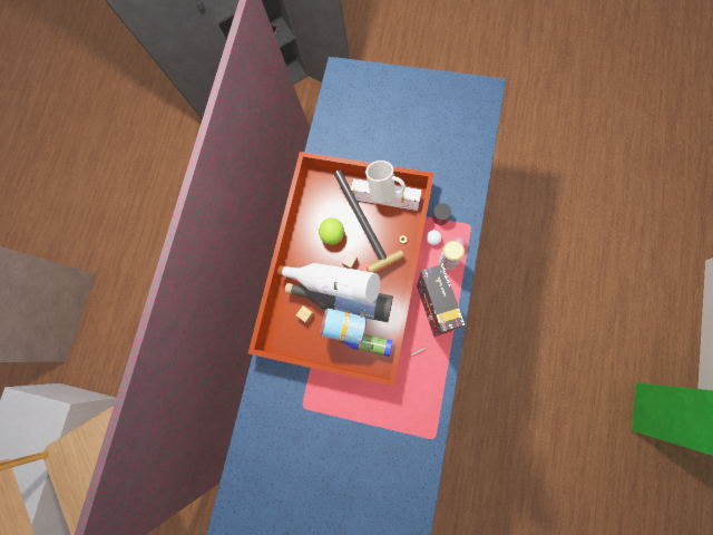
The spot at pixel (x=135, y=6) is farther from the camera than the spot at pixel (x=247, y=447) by 0.4 m.
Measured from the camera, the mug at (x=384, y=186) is 1.1 m away.
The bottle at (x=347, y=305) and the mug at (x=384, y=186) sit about 0.3 m from each other.
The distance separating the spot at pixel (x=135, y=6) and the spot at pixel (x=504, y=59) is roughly 1.8 m.
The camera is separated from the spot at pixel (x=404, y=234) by 1.3 m.
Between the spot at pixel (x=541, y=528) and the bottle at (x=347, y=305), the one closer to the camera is the bottle at (x=347, y=305).
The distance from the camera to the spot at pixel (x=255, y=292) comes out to 1.6 m.
